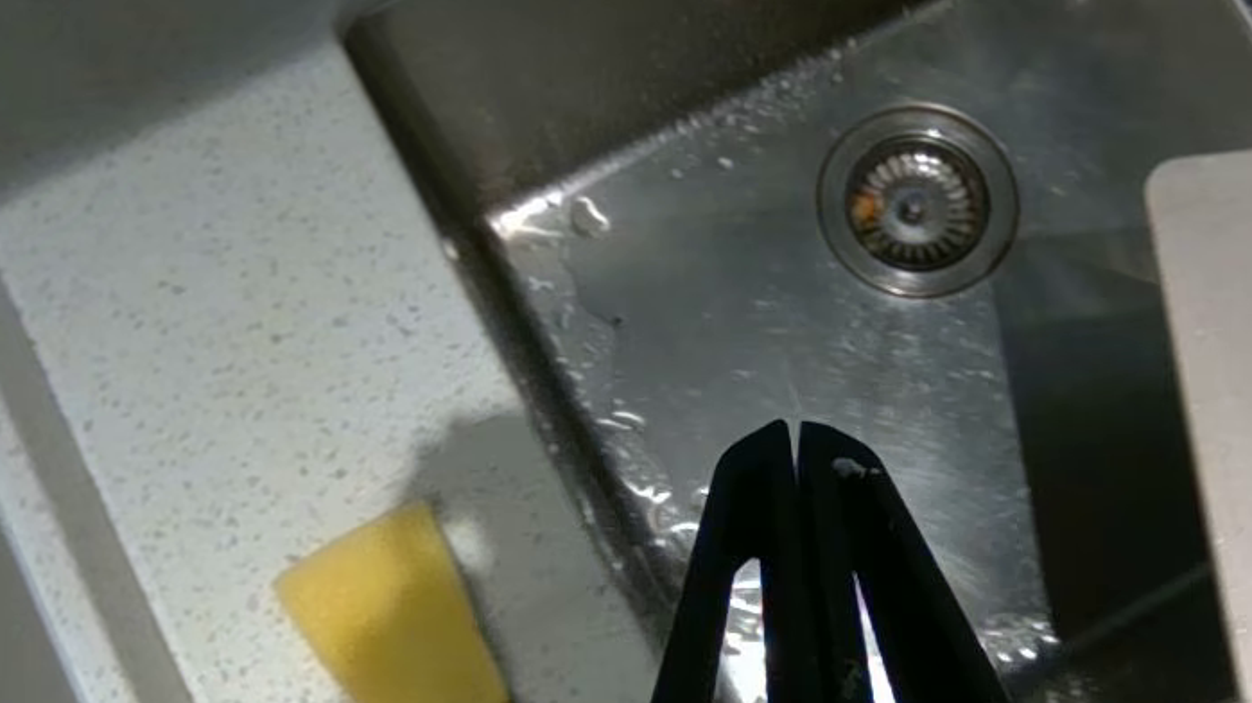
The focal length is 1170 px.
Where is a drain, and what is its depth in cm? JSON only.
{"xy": [921, 203], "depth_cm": 67.8}
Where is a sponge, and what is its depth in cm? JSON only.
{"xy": [370, 594], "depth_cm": 40.8}
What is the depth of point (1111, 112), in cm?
68.1
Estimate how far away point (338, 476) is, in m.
0.43
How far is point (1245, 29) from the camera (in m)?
0.68
